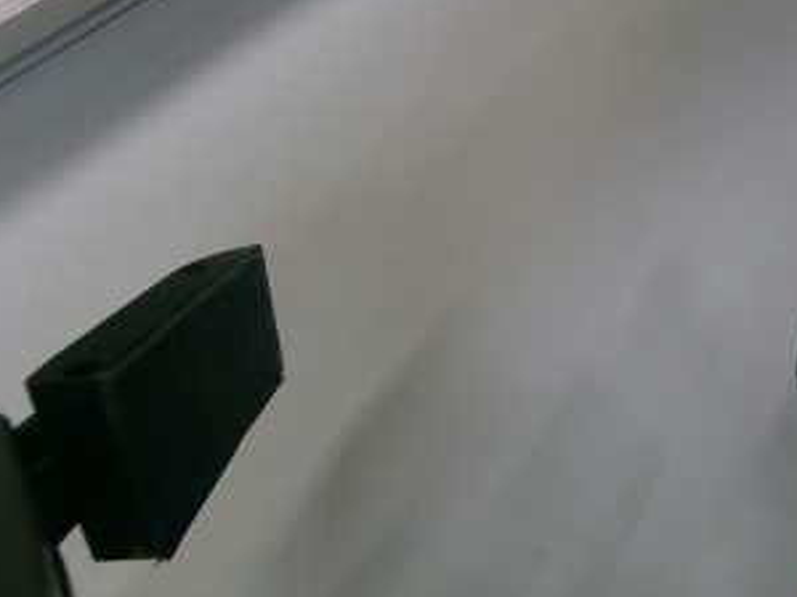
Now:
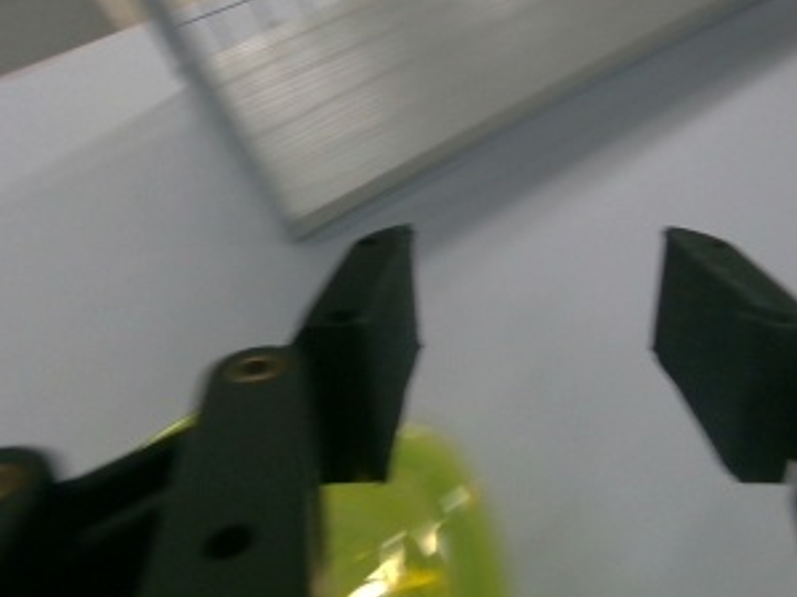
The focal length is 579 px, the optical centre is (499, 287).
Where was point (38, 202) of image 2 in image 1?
out of view
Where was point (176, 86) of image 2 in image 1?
out of view
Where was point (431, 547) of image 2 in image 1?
out of view
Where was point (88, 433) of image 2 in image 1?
out of view
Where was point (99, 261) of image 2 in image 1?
out of view
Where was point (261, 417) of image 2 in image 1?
on the gripper
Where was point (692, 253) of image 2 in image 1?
on the gripper
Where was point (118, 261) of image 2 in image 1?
out of view
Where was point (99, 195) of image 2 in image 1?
out of view
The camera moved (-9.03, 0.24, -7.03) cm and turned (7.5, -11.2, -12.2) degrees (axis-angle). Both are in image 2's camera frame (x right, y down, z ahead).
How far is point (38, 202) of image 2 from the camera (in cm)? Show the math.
Match in image 1: out of view, so can't triangulate
Depth by eye ≈ 27.8 cm
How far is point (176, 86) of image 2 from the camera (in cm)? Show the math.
Match in image 1: out of view, so can't triangulate
Depth by eye ≈ 32.3 cm
